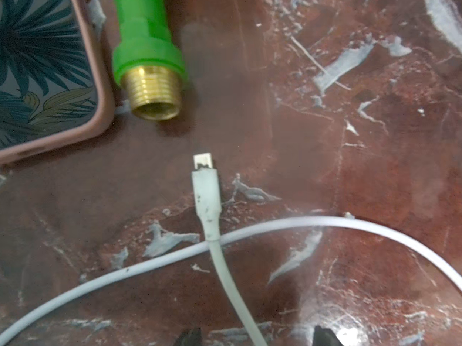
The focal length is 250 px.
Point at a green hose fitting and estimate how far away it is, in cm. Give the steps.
Location: (149, 64)
Edge pixels: (114, 49), (176, 47)
Size in pixels = sqrt((176 - 114)**2 + (49 - 47)**2) = 62 px
Actual size ~ 2.2 cm
Depth = focal length * actual size / size in pixels = 250 * 2.2 / 62 = 8.9 cm
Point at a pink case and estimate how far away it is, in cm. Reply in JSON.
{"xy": [1, 157], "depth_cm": 10.7}
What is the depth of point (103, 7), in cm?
11.5
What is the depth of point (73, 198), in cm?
11.3
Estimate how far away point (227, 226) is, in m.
0.115
